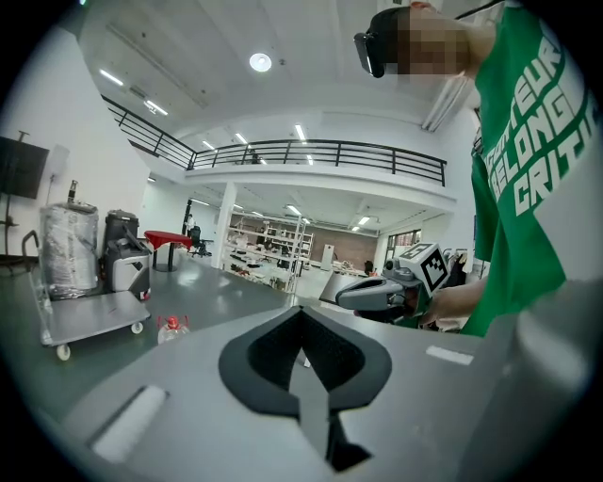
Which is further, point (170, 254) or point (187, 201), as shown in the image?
point (187, 201)

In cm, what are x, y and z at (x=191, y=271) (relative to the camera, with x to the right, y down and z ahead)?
(-255.0, 79.5, 278.5)

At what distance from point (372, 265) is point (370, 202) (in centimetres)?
422.5

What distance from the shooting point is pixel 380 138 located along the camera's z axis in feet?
10.659

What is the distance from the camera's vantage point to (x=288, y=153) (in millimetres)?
3287

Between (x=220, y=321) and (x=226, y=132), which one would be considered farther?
(x=226, y=132)

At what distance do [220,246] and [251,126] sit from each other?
212.88 inches

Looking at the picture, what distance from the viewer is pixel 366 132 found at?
10.939ft

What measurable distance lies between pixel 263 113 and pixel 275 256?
4742 millimetres

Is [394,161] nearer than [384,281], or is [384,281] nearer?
[384,281]

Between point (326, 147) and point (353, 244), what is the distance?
525.3 cm

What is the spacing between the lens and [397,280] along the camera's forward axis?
0.687ft

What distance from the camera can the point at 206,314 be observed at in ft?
5.006

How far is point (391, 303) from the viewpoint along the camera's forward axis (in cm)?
19.0

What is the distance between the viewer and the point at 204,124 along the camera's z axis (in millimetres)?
4430

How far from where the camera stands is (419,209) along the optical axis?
3.231m

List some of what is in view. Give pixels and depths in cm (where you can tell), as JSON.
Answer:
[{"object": "cart", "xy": [89, 321]}, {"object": "water jug", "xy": [171, 329]}, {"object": "dark machine", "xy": [125, 265]}, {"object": "railed mezzanine", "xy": [320, 155], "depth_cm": 321.4}]

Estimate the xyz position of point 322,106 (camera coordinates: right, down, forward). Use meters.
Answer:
(0.606, -3.820, 3.283)
